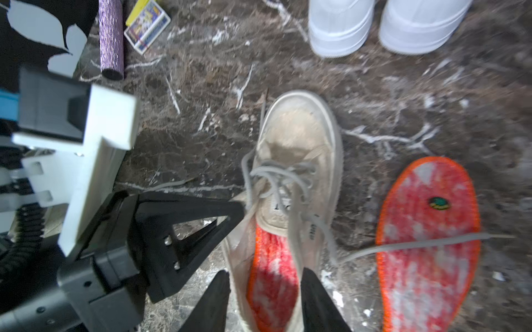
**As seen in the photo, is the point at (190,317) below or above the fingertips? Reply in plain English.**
In the photo, the point at (190,317) is below the fingertips.

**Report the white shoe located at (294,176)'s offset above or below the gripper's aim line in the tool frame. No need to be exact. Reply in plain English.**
About 12 mm up.

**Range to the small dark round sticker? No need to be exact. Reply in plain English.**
Roughly 181 mm.

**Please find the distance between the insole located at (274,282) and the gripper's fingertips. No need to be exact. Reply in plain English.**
approx 102 mm

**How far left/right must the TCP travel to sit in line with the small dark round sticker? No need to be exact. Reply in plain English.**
About 170 mm right.

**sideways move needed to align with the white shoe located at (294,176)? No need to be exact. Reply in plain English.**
It comes to 25 mm right.

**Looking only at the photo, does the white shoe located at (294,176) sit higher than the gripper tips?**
Yes.

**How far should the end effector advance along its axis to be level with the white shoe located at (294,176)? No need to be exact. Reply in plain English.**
78 mm more.

